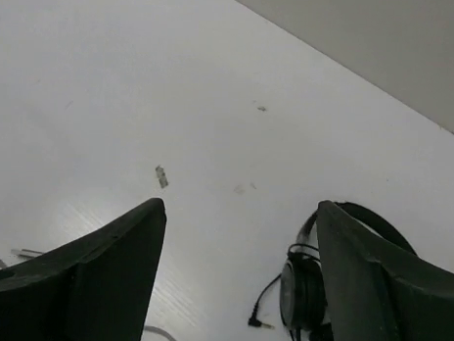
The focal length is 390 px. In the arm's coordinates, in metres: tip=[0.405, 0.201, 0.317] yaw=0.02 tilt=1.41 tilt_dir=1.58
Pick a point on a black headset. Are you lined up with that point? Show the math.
Black headset: pixel (310, 294)
Spot straight below the gripper: (229, 321)
Gap right in the image ≈ 0.075 m
Gap up in the image ≈ 0.016 m
Image right, in the arm's axes = (cos(yaw), sin(yaw)) = (cos(0.02), sin(0.02)) = (1.000, 0.020)
Image up, in the arm's axes = (-sin(yaw), cos(yaw)) = (-0.020, 1.000)
Move = gap right × image right + gap up × image up = 0.075 × (1.000, 0.020) + 0.016 × (-0.020, 1.000) = (0.075, 0.018) m
Target = tip + move = (0.405, 0.201) + (0.075, 0.018) = (0.480, 0.219) m
Length of the move = √(0.075² + 0.018²) = 0.077 m
Lined up (within 0.02 m)? 0.077 ≥ 0.02, so no
